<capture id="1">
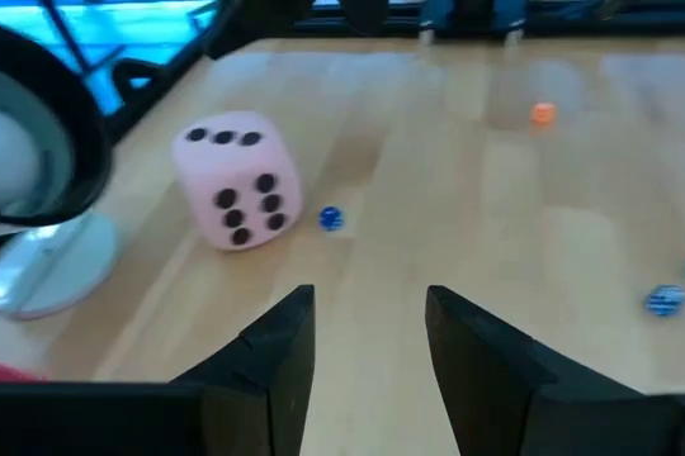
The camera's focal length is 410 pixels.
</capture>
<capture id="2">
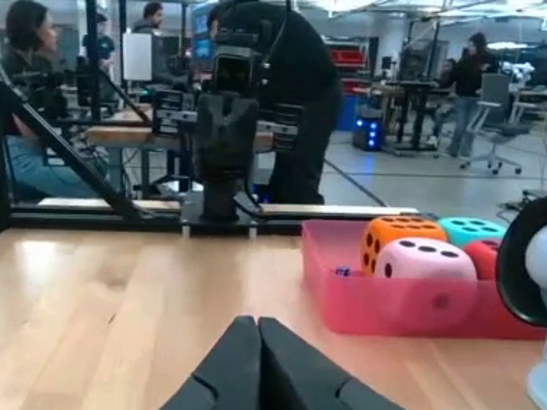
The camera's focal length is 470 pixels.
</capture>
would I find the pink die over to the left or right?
right
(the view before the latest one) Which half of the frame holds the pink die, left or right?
left
